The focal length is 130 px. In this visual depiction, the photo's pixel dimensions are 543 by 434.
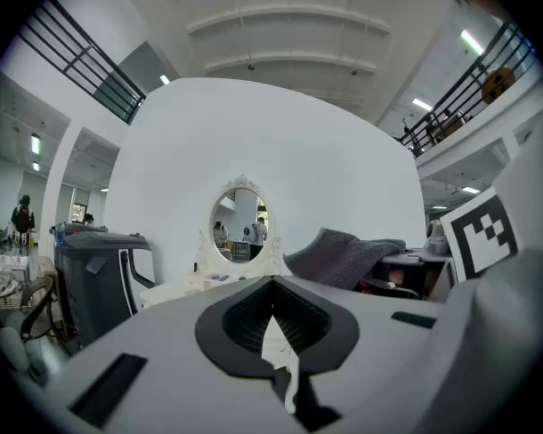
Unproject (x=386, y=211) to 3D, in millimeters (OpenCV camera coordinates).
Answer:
(931, -40, 891)

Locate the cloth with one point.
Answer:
[345, 254]

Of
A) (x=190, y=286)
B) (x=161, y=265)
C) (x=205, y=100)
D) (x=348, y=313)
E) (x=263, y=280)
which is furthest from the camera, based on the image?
(x=205, y=100)

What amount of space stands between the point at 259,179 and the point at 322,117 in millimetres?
869

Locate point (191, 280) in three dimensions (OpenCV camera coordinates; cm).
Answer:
(-56.2, 45.5, 82.4)

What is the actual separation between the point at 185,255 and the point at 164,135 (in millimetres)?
1436

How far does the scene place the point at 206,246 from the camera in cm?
95.3

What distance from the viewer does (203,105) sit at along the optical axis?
3.932 ft

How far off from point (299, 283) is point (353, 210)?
100.9 centimetres

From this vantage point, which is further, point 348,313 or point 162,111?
point 162,111

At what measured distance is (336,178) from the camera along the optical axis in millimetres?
943

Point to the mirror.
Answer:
(239, 221)

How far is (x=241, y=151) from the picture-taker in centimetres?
103.7

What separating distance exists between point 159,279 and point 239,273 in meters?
0.843

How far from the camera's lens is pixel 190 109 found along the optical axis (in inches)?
47.71

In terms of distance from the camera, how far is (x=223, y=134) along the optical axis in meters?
1.089

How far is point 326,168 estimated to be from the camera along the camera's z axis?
0.958m

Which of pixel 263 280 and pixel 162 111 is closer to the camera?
pixel 263 280

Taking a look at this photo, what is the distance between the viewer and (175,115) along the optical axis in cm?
123.1
